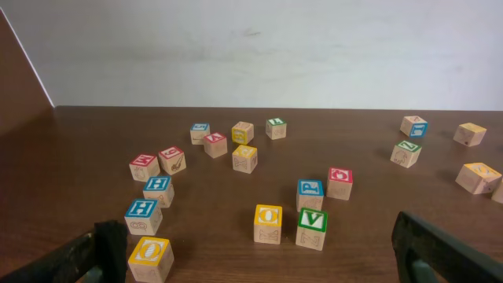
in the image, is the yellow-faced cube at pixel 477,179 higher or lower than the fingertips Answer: higher
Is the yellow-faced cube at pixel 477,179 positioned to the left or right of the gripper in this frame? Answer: right
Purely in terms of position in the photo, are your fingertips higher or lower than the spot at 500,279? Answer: higher
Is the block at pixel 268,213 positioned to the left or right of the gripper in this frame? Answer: right
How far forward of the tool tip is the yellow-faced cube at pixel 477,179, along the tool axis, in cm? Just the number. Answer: 21.7
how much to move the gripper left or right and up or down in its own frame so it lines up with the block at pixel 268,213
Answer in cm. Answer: right: 1.9, then down: 12.9
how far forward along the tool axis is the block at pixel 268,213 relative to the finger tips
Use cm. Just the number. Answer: 15.4
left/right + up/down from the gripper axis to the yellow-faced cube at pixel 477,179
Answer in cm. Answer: right: 30.8, then down: 12.6
